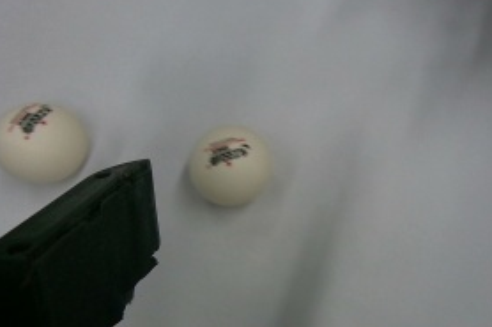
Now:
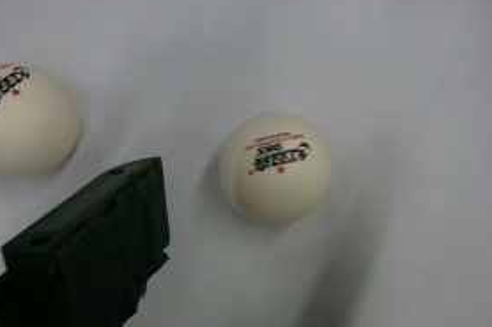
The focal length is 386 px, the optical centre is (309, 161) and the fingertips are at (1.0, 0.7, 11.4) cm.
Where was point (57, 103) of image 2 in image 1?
[72, 129]
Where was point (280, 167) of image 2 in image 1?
[227, 162]
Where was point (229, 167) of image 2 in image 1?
[195, 165]
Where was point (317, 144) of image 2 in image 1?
[258, 145]
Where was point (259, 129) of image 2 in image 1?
[213, 136]
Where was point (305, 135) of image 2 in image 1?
[246, 138]
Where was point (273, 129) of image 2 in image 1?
[223, 136]
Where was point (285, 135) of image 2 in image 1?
[232, 139]
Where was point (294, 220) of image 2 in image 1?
[246, 204]
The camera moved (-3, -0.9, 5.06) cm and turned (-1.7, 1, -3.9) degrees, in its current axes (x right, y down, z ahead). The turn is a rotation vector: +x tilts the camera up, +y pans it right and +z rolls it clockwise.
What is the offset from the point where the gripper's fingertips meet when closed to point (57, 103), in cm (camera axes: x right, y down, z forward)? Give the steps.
Match in image 1: (72, 129)
Lens distortion: small
With the camera's turn undone = (72, 129) rotated by (1.7, -1, 3.9) degrees = (65, 100)
Shift in x = 65 - 57 = 8 px, too small to triangulate
Depth ~ 13.2 cm
Right of the camera = (x - centre x) * depth / focal length = (57 - 309) * 13.2 / 386 = -8.6 cm
Down from the camera = (y - centre y) * depth / focal length = (103 - 161) * 13.2 / 386 = -2.0 cm
Offset = (right, down, depth) - fingertips = (-8.6, -2.0, 13.2) - (1.0, 0.7, 11.4) = (-9.6, -2.7, 1.8) cm
Is that point where the fingertips would close? no
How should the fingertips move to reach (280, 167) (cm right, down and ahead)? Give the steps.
Match in image 1: (227, 162)
Lens distortion: small
With the camera's turn undone = (227, 162) rotated by (1.7, -1, 3.9) degrees = (220, 145)
Shift in x = 220 - 280 = -60 px
Pixels from centre = 220 - 309 = -89 px
Depth = (focal length * move right - pixels from centre * move ahead) / shift = (386 * (-3) - (-89) * 5.06) / (-60) = (-1158 - (-450.34)) / (-60) = -707.66 / (-60) = 11.8 cm
Right of the camera = (x - centre x) * depth / focal length = (280 - 309) * 11.8 / 386 = -0.9 cm
Down from the camera = (y - centre y) * depth / focal length = (167 - 161) * 11.8 / 386 = 0.2 cm
Offset = (right, down, depth) - fingertips = (-0.9, 0.2, 11.8) - (1.0, 0.7, 11.4) = (-1.9, -0.5, 0.4) cm
Is that point where the fingertips would close? maybe
